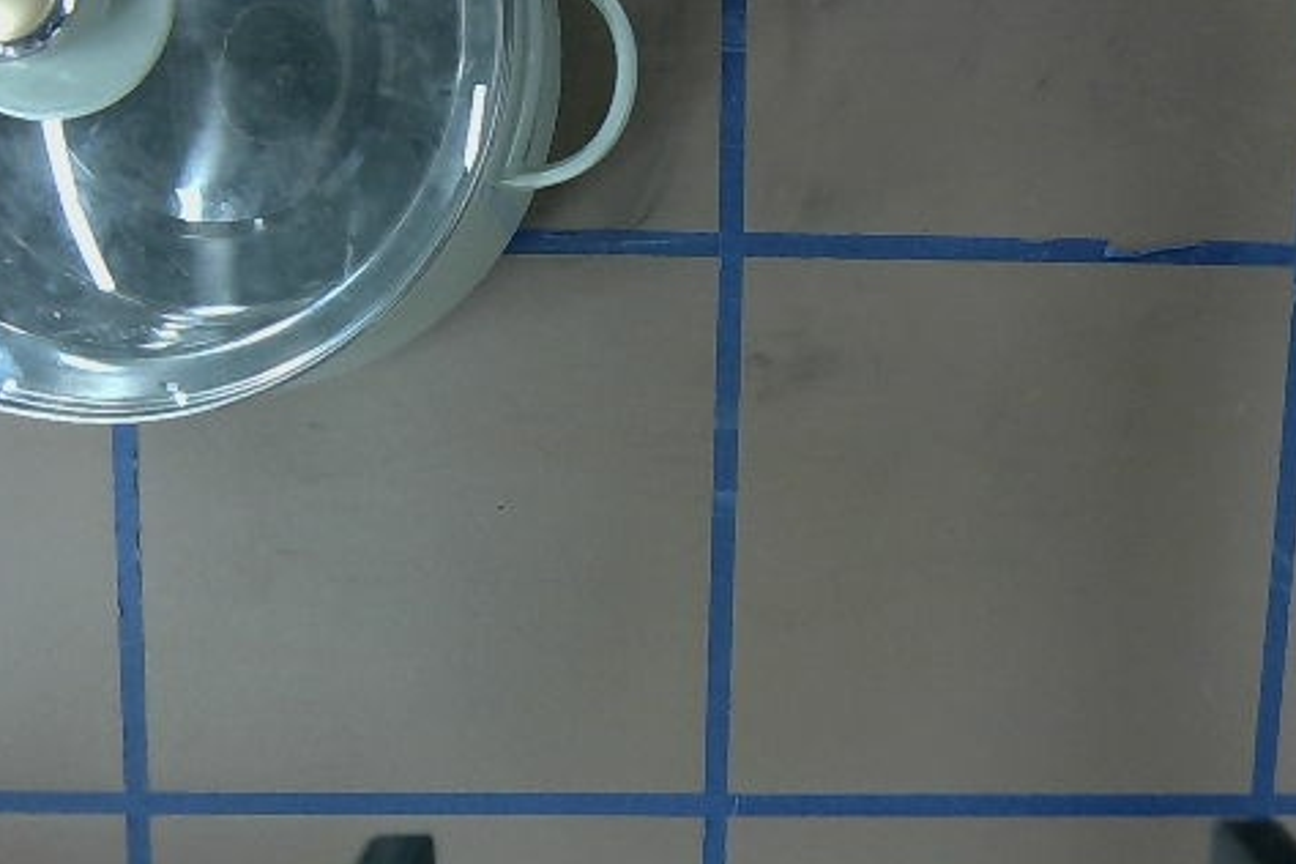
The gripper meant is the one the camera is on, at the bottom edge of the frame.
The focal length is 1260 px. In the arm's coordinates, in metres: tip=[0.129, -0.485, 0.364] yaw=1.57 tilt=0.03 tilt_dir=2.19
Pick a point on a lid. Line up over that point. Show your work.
Lid: pixel (170, 124)
Going straight down, the gripper lands at: (728, 462)
Offset right in the picture ≈ -0.189 m
Offset up in the picture ≈ 0.131 m
Picture right, in the arm's axes = (cos(yaw), sin(yaw)) = (cos(1.57), sin(1.57)) = (0.001, 1.000)
Picture up, in the arm's axes = (-sin(yaw), cos(yaw)) = (-1.000, 0.001)
Move = offset right × picture right + offset up × picture up = -0.189 × (0.001, 1.000) + 0.131 × (-1.000, 0.001) = (-0.131, -0.189) m
Goal = tip + move = (0.129, -0.485) + (-0.131, -0.189) = (-0.002, -0.674) m
Length of the move = √((-0.131)² + (-0.189)²) = 0.230 m
Lined up already (within 0.02 m)? 0.230 ≥ 0.02, so no
